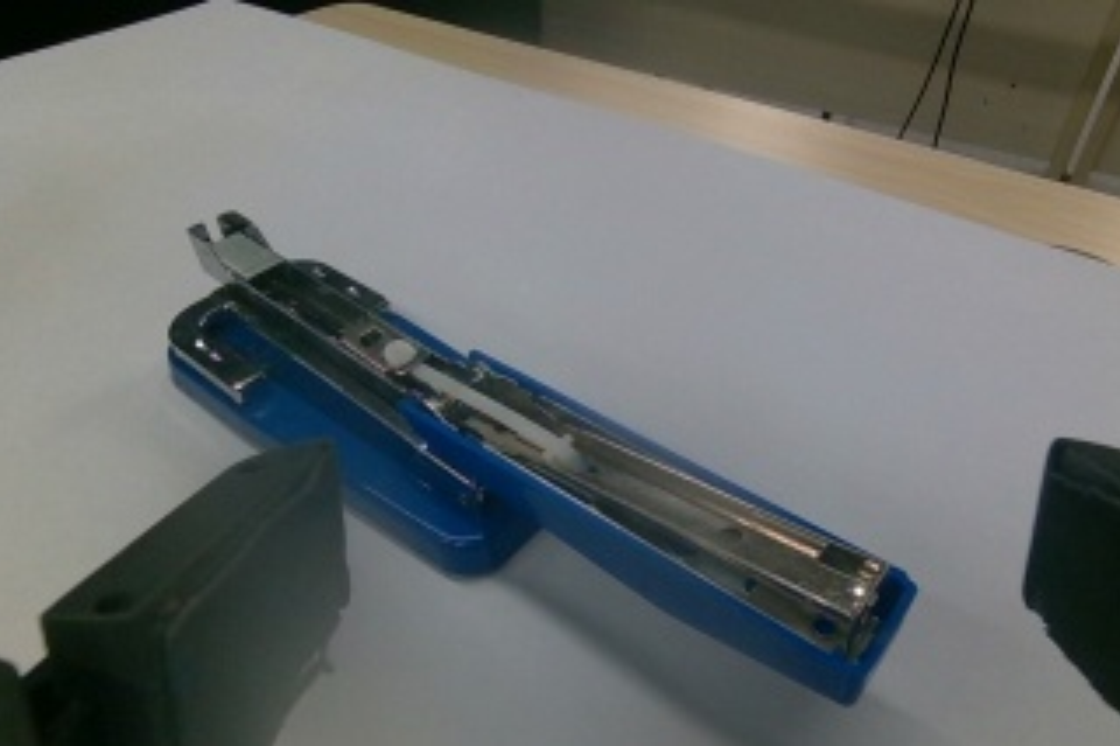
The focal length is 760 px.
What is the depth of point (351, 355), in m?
0.188
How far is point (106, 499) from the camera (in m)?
0.195
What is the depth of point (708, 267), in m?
0.268
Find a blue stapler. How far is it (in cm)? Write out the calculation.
Pixel: (484, 464)
Endpoints: (466, 573), (560, 398)
Size in pixels = √((560 − 466)² + (573 − 398)²) = 199 px
Actual size ≈ 4.6 cm
Depth = focal length × actual size / size in pixels = 760 × 4.6 / 199 = 17.6 cm
